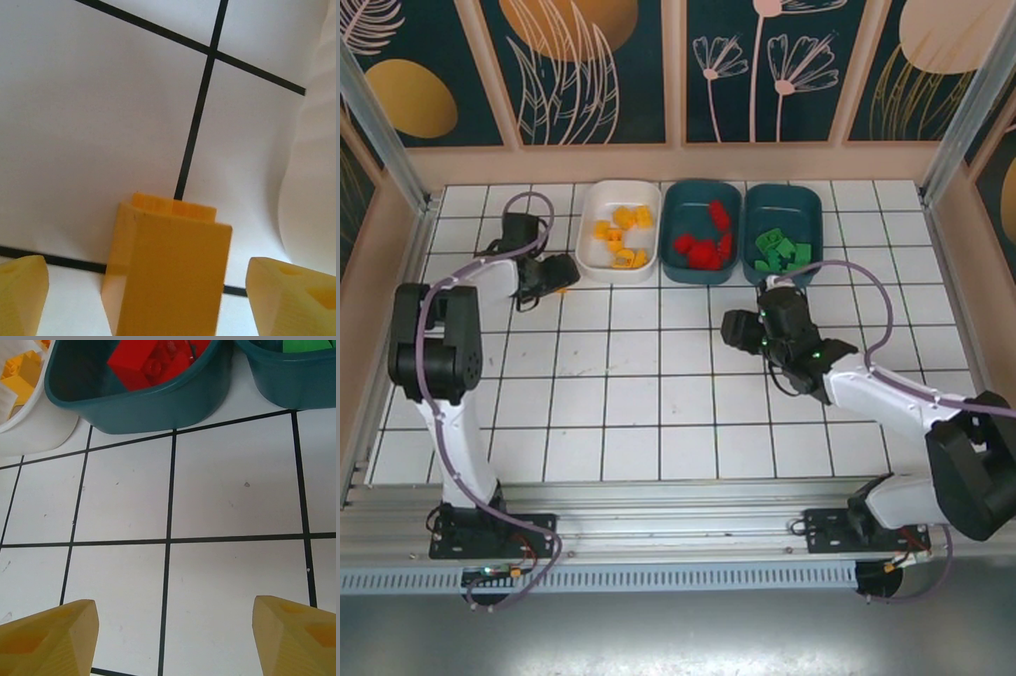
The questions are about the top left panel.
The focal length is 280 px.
- Please report the distance between the fingertips and the yellow brick seen at x=165, y=273. [centimetres]
- about 1.4 cm
